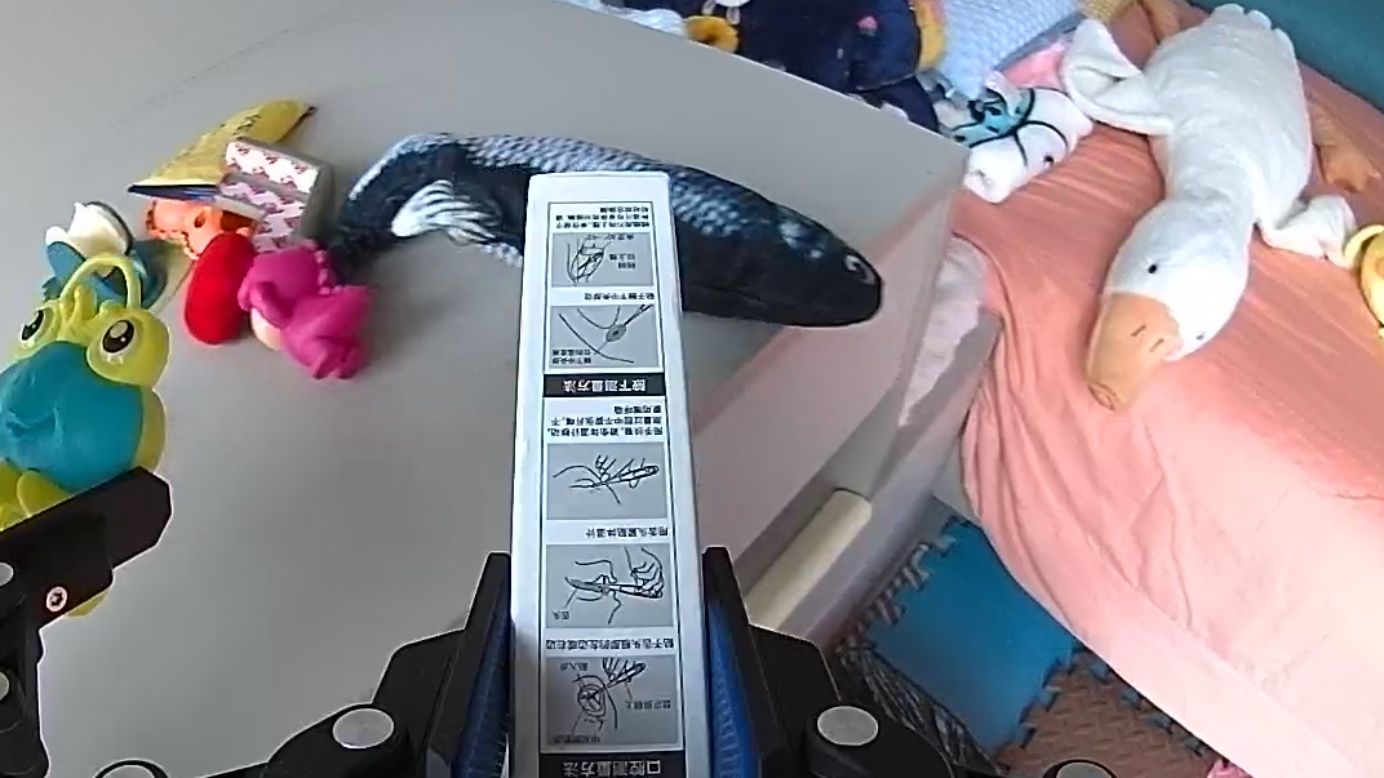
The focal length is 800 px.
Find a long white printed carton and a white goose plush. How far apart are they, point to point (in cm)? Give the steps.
Long white printed carton: at (610, 547), depth ≈ 10.9 cm
White goose plush: at (1190, 173), depth ≈ 69.0 cm
Offset across the image ≈ 70.2 cm
Depth offset = 69.0 − 10.9 = 58.1 cm
Total distance = √(offset across the image² + depth offset²) = √(70.2² + 58.1²) = 91.1 cm
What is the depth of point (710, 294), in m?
0.27
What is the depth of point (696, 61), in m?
0.45
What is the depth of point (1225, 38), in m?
0.77
